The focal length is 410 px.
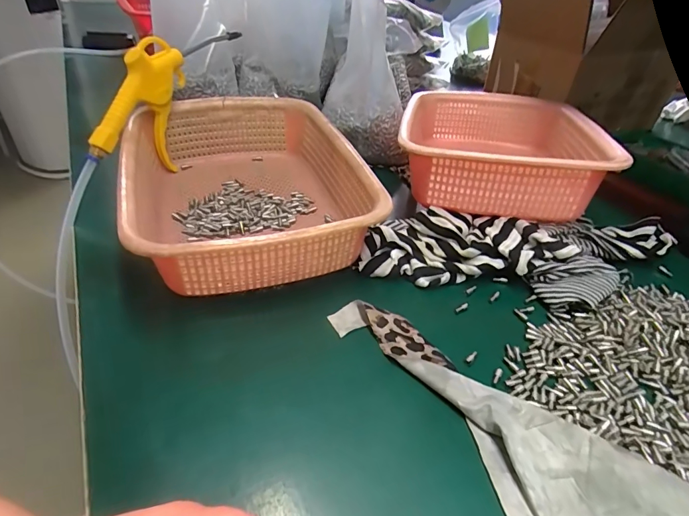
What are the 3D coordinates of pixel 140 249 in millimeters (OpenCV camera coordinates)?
(-141, -6, 285)

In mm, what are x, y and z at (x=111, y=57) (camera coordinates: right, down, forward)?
(-545, -470, 967)

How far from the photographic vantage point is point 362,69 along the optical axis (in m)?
0.501

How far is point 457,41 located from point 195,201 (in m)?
0.775

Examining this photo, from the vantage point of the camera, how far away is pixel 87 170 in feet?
1.402

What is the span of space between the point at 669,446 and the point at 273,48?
0.637 metres

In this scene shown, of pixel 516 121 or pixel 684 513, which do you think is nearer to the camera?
pixel 684 513

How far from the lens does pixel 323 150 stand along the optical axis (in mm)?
482

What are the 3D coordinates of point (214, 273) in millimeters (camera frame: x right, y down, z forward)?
(-101, 12, 321)

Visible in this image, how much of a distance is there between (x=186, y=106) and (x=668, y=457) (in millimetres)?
556

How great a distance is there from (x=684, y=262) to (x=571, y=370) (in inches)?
9.19

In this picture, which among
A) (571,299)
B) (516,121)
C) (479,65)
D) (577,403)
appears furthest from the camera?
(479,65)

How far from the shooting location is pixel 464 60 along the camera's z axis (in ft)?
3.078

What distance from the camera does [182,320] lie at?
0.355 metres

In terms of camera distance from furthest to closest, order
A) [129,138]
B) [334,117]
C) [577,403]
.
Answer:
[334,117] > [129,138] > [577,403]

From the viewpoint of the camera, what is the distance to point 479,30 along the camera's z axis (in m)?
0.910

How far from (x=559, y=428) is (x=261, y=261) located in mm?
239

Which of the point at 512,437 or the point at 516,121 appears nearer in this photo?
the point at 512,437

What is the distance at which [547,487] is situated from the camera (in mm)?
246

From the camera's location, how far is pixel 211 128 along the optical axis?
516mm

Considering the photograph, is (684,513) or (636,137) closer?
(684,513)

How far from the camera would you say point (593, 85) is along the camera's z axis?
0.604 meters

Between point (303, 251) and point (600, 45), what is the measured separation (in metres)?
0.520
